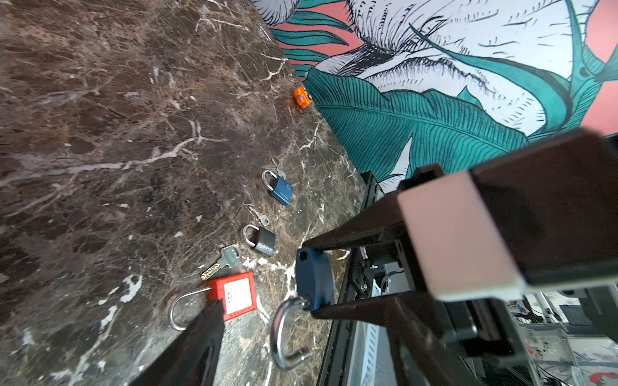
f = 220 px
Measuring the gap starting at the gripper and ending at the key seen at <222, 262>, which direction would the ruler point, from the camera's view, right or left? left
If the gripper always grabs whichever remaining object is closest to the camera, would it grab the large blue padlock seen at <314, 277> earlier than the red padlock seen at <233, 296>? yes
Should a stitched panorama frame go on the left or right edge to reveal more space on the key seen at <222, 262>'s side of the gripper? left
